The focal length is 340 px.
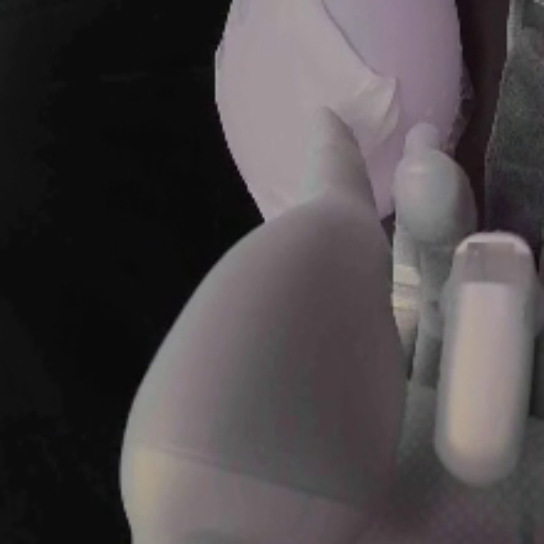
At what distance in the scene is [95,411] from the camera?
64.1 cm

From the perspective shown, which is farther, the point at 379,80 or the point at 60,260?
the point at 60,260

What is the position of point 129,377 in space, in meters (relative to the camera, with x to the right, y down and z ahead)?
(-0.292, 0.173, 0.660)

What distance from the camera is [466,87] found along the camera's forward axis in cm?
15.8

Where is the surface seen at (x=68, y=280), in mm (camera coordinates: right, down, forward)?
(-477, 27, 725)

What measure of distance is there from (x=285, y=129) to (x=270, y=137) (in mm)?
11

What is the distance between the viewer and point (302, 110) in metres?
0.148

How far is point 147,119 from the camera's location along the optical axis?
815mm

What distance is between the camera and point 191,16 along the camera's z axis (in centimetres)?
88.2

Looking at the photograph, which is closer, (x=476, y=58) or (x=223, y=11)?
(x=476, y=58)

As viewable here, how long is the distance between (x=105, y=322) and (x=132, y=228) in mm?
177

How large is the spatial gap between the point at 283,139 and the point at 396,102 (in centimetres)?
6.1

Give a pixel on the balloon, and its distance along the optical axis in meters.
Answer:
(340,58), 0.127 meters

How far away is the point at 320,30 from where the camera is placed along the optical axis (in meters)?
0.128

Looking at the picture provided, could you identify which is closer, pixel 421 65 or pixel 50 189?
pixel 421 65

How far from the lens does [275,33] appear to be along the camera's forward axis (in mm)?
145

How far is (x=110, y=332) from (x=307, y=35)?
69.1 centimetres

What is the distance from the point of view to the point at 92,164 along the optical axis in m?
0.799
